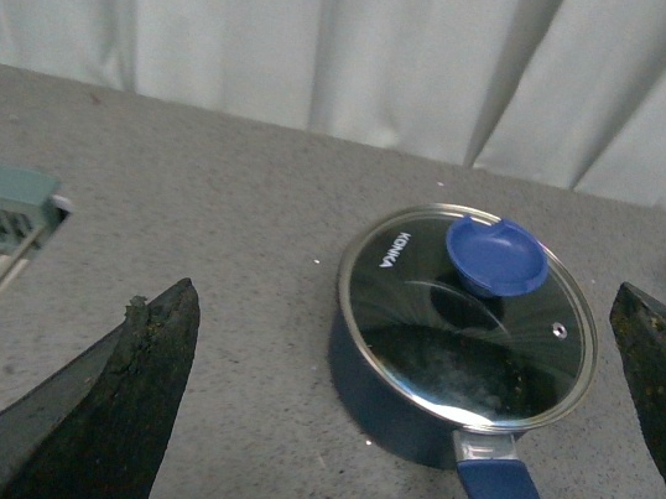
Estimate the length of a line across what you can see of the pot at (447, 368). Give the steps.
True size ~ 15.3 cm
Edges: (338, 288), (579, 401)
Size in the image = sqrt((579 - 338)**2 + (401 - 288)**2) = 266 px
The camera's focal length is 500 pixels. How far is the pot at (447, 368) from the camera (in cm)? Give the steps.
Depth = focal length * true size / size in the image = 500 * 15.3 / 266 = 28.8 cm
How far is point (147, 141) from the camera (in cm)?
51.4
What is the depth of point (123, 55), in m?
0.553
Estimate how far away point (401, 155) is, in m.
0.577
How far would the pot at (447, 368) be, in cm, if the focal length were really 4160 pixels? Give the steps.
Depth = focal length * true size / size in the image = 4160 * 15.3 / 266 = 239.3 cm
